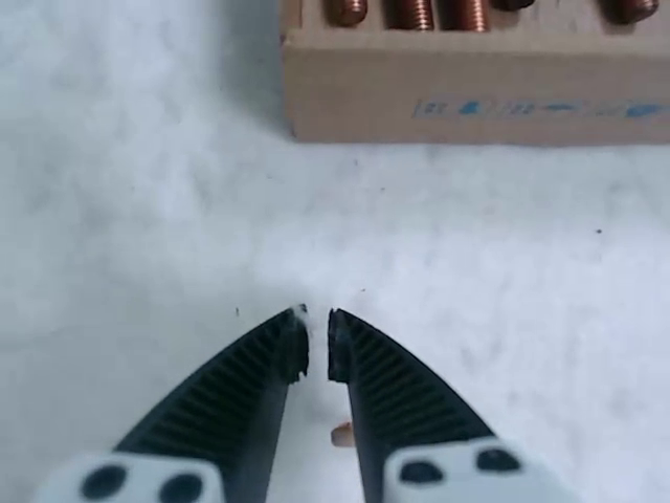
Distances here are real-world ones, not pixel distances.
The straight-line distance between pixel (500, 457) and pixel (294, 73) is 8.5 centimetres.
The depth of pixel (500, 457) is 7.4 centimetres.
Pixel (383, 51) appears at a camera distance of 9.6 centimetres.
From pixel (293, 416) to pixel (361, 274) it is 4.4 centimetres.
